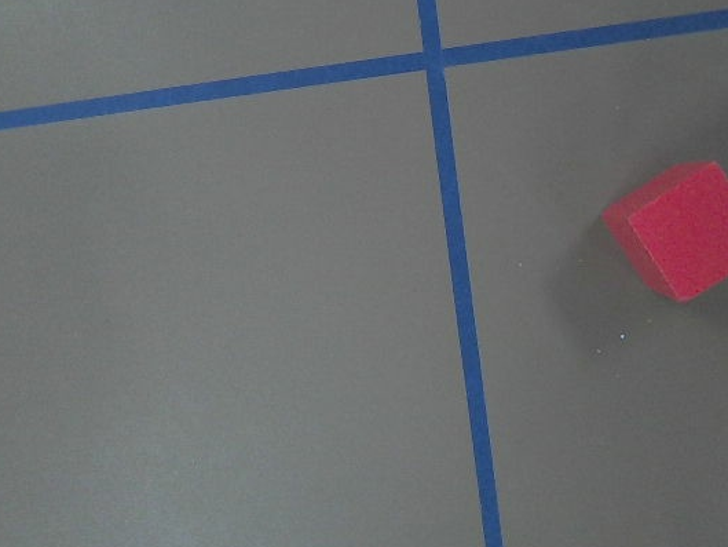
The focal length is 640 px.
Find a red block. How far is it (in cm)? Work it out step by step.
Location: (686, 232)
Endpoints: (653, 179), (719, 281)
Apparent size = √((719 - 653)² + (281 - 179)²) = 121 px
Actual size ≈ 6.0 cm
Depth = focal length · actual size / apparent size = 640 · 6.0 / 121 = 31.7 cm
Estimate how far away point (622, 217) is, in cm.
31.0
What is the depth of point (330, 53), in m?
0.350
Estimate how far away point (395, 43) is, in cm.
34.8
